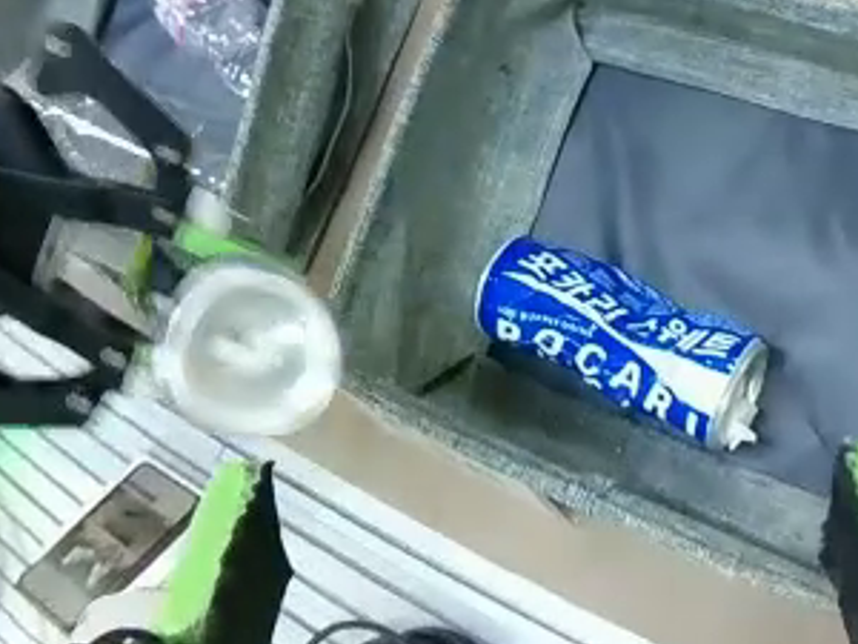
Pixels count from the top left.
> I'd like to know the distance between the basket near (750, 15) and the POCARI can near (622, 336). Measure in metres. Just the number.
0.148
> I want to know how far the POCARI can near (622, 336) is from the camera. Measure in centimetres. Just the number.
43.9
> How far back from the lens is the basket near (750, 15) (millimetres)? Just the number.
434
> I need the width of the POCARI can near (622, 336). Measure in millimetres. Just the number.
51
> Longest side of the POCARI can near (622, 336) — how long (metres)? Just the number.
0.136
